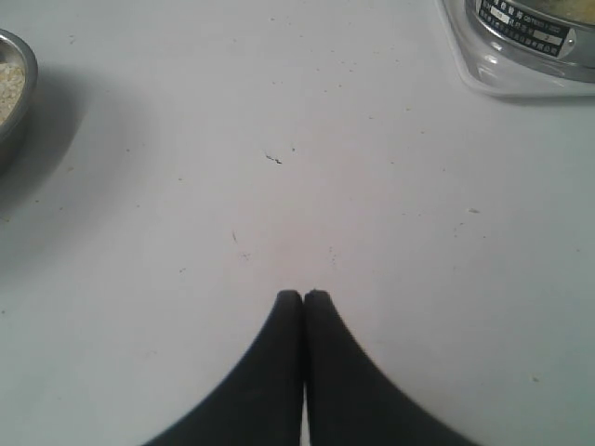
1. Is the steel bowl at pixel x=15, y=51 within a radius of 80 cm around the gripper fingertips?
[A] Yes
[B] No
A
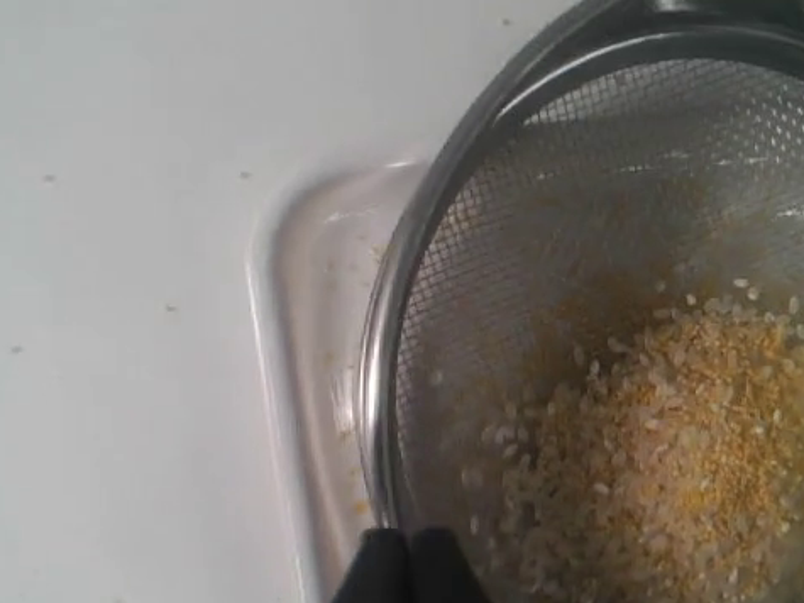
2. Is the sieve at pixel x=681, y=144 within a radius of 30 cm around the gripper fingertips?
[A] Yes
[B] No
A
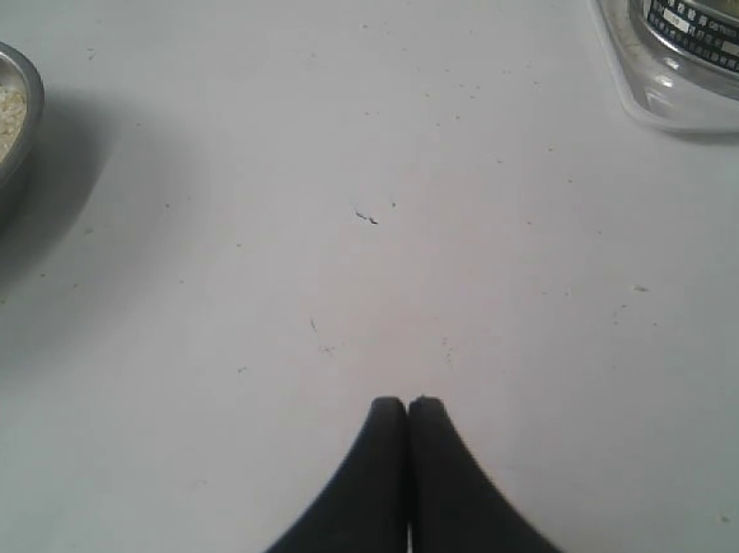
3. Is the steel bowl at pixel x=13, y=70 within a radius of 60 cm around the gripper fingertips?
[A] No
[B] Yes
B
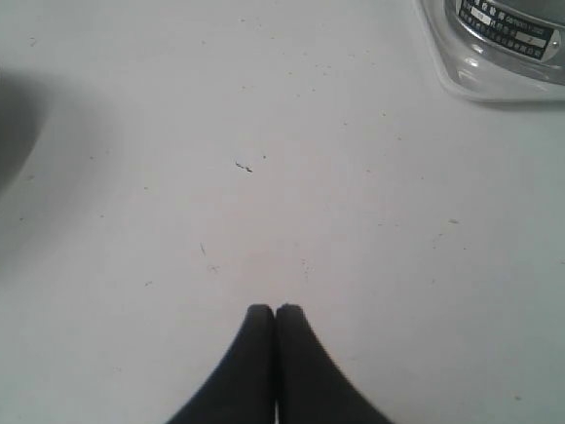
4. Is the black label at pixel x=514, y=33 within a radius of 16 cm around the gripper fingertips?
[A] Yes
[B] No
B
